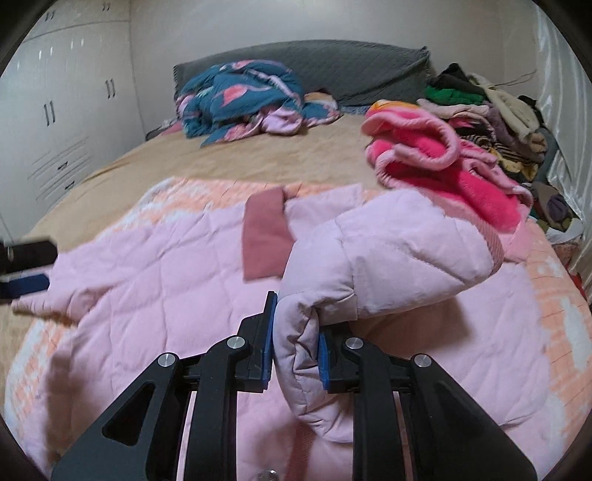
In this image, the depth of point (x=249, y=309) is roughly 206 mm.
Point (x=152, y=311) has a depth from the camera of 200 mm.
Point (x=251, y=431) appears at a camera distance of 117 mm.
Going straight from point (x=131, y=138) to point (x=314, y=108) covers 2251 mm.
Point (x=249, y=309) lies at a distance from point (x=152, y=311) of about 110 mm.
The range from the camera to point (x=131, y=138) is 1926 mm.
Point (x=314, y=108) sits 1023 mm from the camera.
